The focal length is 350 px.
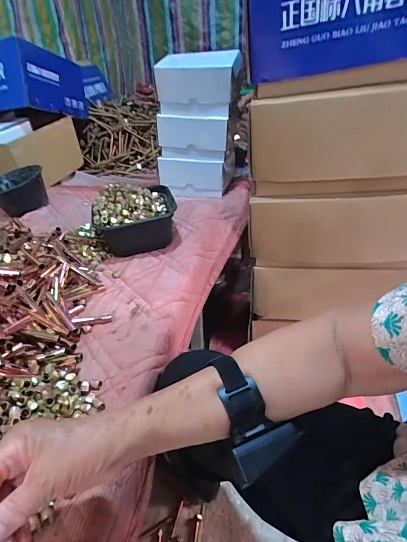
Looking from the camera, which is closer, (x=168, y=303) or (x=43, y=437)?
(x=43, y=437)

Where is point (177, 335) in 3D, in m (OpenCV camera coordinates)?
(-0.043, 0.108, 0.570)

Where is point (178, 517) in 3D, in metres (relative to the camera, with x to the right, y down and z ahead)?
(-0.052, 0.530, 0.695)

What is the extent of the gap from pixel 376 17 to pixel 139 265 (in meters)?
0.57

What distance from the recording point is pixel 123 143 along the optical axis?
1.18 metres

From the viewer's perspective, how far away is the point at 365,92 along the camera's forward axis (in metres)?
0.67

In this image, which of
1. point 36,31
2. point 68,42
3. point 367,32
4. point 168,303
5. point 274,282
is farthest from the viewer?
point 68,42

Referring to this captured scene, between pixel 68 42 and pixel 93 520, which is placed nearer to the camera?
pixel 93 520

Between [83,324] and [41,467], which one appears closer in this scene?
[41,467]

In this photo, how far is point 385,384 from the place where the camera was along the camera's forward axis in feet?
1.09

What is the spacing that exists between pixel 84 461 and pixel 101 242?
524 mm

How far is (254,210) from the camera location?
76.3cm

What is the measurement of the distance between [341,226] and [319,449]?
1.567 feet

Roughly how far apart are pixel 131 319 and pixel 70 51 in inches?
62.96

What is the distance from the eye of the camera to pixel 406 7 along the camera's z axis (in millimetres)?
632

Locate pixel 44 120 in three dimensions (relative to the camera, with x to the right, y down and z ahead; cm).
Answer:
(-46.4, -43.1, 105.0)

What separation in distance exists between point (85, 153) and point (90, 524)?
112.2cm

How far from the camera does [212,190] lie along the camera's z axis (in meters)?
0.93

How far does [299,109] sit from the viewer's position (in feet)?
2.26

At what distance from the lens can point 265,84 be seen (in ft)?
2.33

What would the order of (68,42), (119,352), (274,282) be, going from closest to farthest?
(119,352), (274,282), (68,42)

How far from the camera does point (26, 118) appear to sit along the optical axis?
3.313 ft

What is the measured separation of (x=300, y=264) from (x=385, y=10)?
1.500 ft
